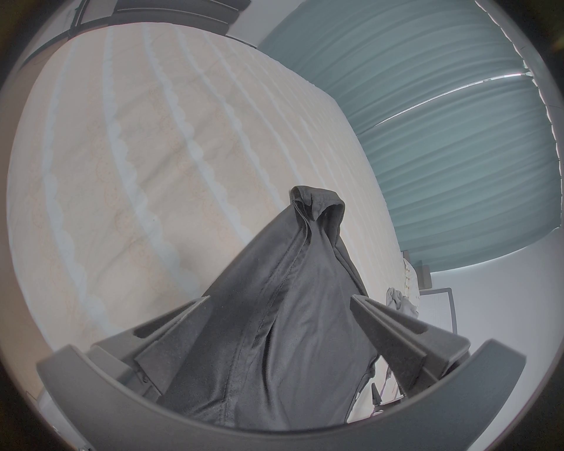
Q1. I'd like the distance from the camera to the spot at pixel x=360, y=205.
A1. ~19.2 in

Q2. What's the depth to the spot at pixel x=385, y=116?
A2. ~38.1 in

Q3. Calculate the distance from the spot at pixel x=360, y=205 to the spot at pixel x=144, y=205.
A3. ~21.7 in

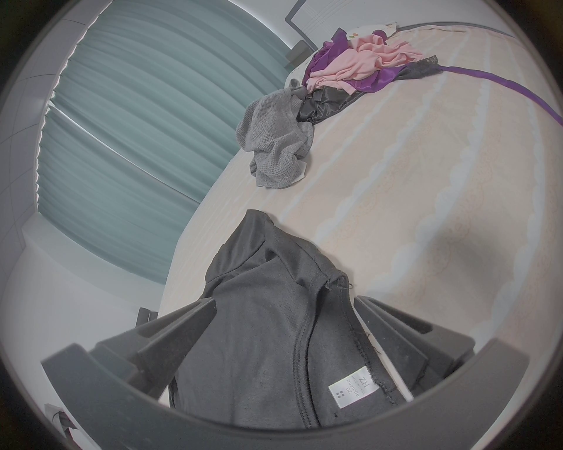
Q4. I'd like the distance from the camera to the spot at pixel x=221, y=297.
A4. ~8.9 in

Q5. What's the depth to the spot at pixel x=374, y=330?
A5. ~2.5 in

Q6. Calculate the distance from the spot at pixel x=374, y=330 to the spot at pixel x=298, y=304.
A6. ~3.0 in

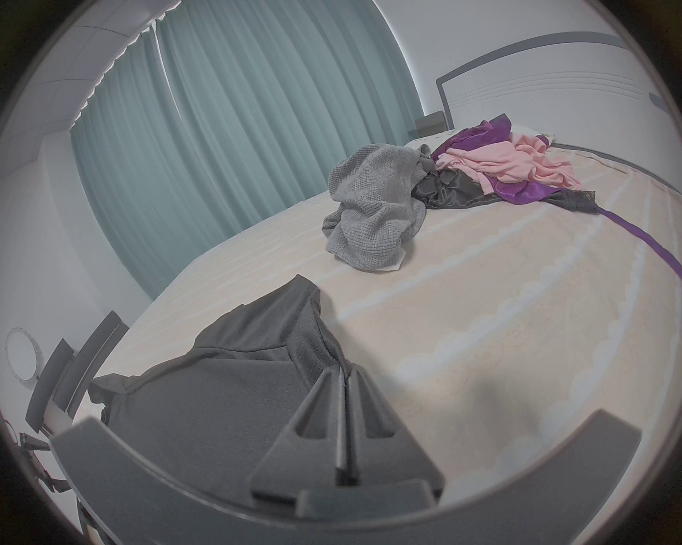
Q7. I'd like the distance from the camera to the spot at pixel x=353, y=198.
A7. ~7.7 in

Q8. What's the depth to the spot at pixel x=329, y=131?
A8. ~43.0 in

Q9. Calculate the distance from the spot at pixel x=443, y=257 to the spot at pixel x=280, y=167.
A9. ~53.7 in

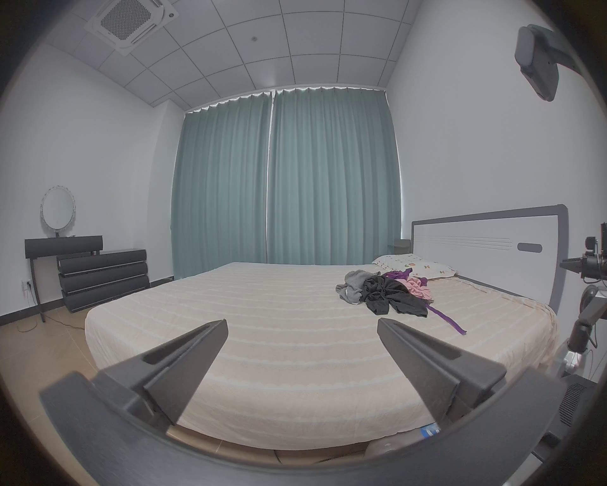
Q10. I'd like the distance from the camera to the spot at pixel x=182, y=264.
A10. ~85.3 in

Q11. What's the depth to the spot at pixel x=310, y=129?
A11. ~74.6 in

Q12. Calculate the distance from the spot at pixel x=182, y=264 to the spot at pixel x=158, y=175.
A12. ~55.6 in

